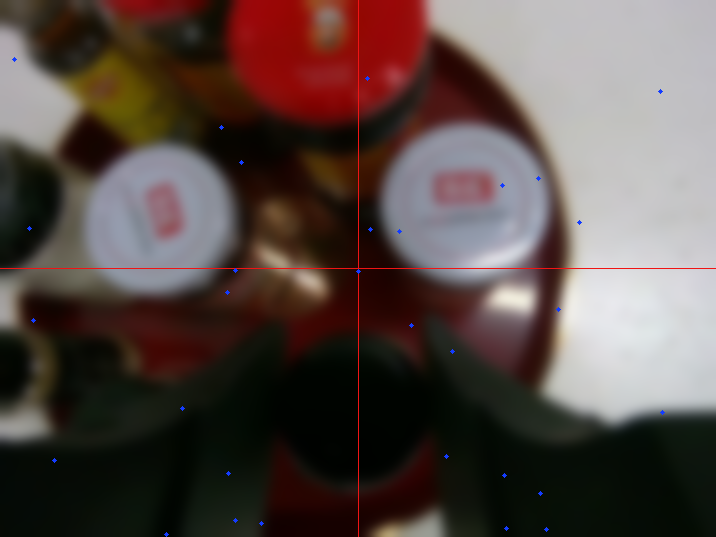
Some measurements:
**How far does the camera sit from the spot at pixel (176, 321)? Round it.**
About 11 inches from the camera.

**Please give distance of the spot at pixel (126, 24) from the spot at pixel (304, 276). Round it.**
Looks like 6 inches.

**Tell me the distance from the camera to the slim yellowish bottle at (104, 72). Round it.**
It's 8 inches away.

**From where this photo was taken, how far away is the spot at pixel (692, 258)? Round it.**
Estimated at 10 inches.

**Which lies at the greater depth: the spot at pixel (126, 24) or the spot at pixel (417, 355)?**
It would be the spot at pixel (417, 355).

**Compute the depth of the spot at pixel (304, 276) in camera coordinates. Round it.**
That's 11 inches.

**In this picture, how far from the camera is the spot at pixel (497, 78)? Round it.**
The spot at pixel (497, 78) sits about 10 inches away.

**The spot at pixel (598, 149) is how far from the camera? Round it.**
It's 11 inches away.

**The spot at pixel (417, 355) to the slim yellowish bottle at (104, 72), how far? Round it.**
It's about 8 inches.

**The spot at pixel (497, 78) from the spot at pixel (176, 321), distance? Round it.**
It's about 9 inches.

